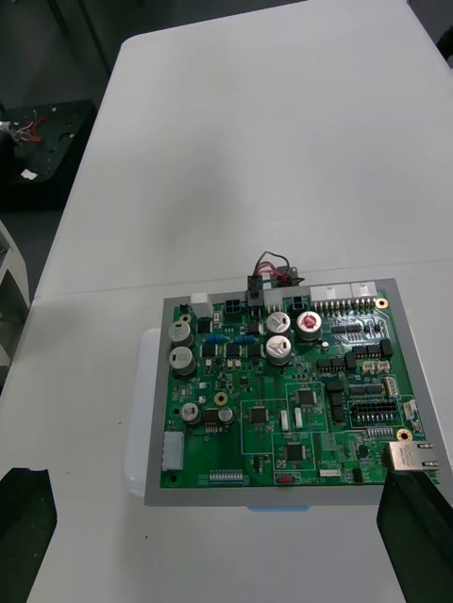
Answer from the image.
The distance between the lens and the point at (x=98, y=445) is 40.3 centimeters.
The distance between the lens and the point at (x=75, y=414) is 42.8 centimeters.
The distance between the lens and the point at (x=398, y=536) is 9.0 centimeters.
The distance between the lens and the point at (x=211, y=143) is 68.5 centimeters.
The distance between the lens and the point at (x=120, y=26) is 310.4 centimeters.
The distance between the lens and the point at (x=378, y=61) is 75.2 centimeters.
